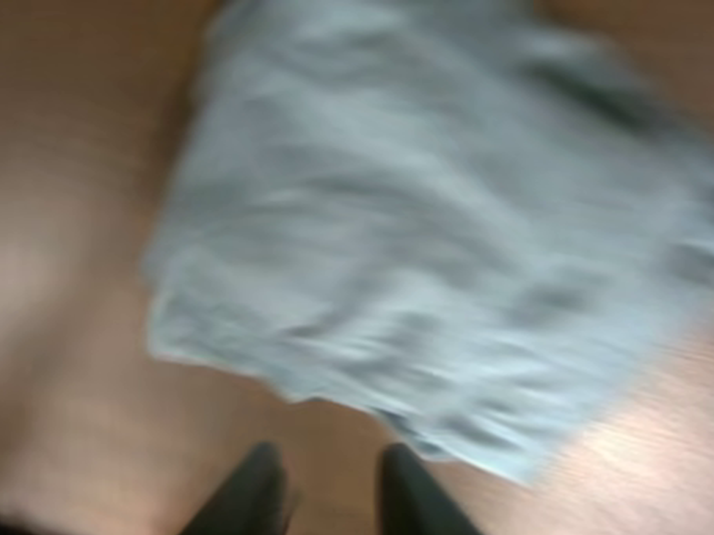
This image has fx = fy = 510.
[request] How far is it, along the gripper's heading, from the fingertips to the grey cloth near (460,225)?
[reply] 15.2 centimetres
[request] What's the lateral misalignment of the grey cloth relative to the jaws?
[reply] right: 6.0 centimetres
